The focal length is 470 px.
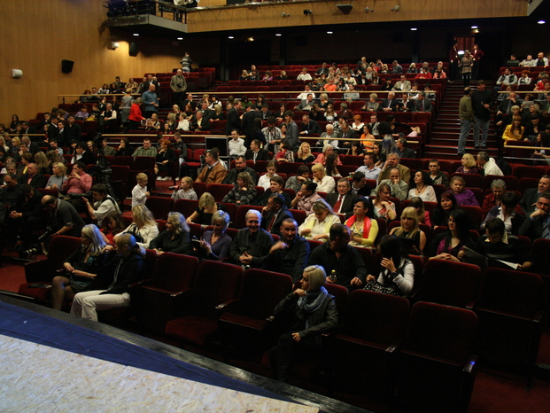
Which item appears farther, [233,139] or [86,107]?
[86,107]

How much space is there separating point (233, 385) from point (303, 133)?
273 inches

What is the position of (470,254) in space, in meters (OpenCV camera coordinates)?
(1.42, 0.35, 3.37)

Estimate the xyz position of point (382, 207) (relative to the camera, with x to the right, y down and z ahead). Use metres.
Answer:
(1.03, 0.01, 4.47)

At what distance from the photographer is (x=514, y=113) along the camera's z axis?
7.20 metres

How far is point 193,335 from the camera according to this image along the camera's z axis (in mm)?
3104

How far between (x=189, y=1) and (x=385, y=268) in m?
14.3

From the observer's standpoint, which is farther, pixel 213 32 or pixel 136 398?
pixel 213 32

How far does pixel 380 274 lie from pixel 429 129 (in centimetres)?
612

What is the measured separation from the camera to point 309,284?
9.32 ft

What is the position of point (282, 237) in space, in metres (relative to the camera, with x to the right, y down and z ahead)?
(0.07, 0.25, 3.83)

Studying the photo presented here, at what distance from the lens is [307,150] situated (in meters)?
6.75

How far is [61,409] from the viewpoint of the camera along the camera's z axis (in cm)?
129

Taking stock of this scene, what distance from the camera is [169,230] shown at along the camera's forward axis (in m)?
4.10

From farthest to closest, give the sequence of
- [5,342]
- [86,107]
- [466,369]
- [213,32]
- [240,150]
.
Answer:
[213,32]
[86,107]
[240,150]
[466,369]
[5,342]

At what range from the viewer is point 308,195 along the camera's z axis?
485 centimetres

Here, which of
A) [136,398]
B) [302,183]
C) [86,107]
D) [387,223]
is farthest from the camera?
[86,107]

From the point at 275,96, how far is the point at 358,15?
4.28 metres

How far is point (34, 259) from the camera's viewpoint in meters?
5.29

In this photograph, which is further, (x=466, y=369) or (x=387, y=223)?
(x=387, y=223)

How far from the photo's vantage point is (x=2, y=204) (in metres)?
5.49

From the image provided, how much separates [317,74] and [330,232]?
1027 centimetres

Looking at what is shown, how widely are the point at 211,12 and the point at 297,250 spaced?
13531mm
